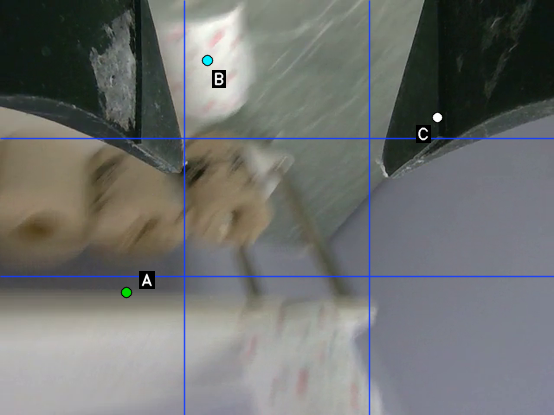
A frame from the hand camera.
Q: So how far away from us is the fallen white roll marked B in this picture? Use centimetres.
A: Approximately 36.3 centimeters.
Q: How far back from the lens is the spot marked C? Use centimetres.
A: Approximately 9.8 centimeters.
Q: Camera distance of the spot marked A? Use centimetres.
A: Approximately 58.3 centimeters.
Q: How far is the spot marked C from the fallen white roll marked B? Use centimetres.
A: Approximately 31.9 centimeters.
